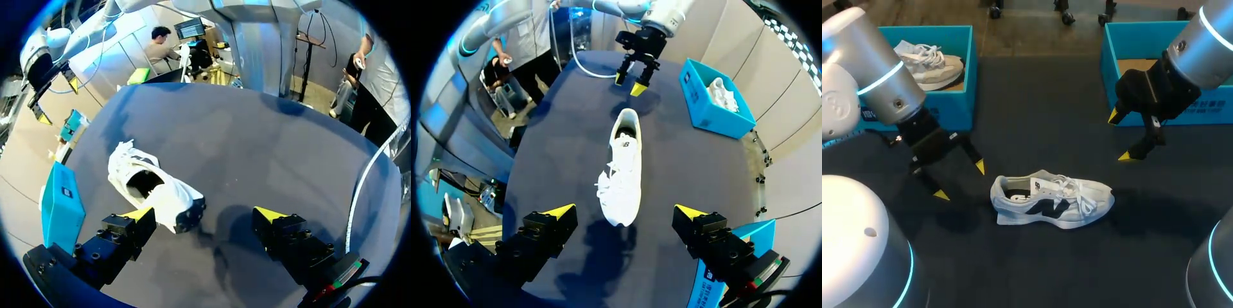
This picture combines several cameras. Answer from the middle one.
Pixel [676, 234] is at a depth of 0.32 meters.
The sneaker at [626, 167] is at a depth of 0.30 meters.
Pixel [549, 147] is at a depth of 0.39 meters.
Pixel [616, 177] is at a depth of 0.29 meters.
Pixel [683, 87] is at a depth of 0.56 meters.
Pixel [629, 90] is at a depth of 0.53 meters.
